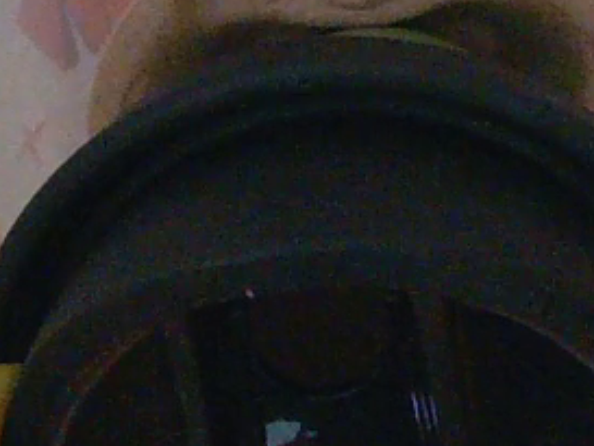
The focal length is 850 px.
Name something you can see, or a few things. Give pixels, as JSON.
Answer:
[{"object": "takeout coffee", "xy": [347, 301]}]

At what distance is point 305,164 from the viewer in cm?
8.4

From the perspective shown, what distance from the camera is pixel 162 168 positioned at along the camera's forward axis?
3.61 inches

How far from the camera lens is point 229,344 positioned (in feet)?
0.288

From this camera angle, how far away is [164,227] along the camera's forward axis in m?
0.082

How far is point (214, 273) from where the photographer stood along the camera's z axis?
0.244 feet

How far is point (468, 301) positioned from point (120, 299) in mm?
30

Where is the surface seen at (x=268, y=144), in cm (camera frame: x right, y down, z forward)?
(-0.3, -0.8, 8.8)

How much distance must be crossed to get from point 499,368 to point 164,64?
0.068 metres

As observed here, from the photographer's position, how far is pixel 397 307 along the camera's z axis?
8.5 cm

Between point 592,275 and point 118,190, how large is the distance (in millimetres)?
49

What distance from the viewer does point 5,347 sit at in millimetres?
98

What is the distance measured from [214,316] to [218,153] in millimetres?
17

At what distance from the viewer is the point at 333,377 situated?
90mm

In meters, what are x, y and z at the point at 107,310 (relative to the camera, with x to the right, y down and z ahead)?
(-0.016, 0.007, 0.077)
